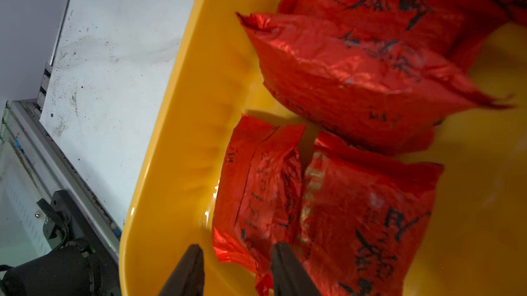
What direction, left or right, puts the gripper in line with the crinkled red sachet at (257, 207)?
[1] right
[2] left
1
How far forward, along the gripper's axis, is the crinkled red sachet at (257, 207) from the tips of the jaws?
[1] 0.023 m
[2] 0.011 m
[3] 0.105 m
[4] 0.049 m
1
